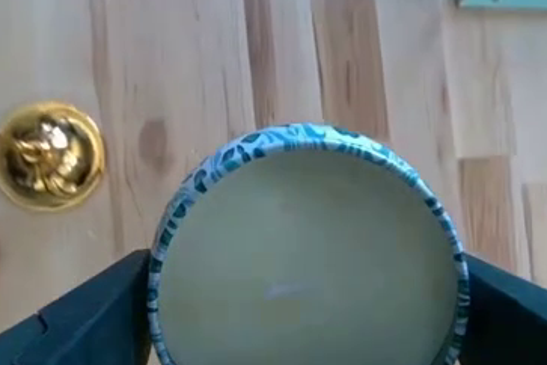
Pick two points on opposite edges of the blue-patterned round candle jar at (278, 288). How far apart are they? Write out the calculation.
True size ~ 5.9 cm
Opposite edges: (149, 288), (467, 288)
Size in the image = 467 - 149 = 318 px
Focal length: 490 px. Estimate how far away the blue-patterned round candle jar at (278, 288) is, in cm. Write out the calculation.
Depth = focal length * true size / size in the image = 490 * 5.9 / 318 = 9.1 cm
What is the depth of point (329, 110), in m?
0.322
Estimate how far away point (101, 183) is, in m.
0.305
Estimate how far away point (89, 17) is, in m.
0.310
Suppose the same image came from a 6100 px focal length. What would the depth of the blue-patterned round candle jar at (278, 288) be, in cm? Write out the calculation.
Depth = focal length * true size / size in the image = 6100 * 5.9 / 318 = 113.2 cm
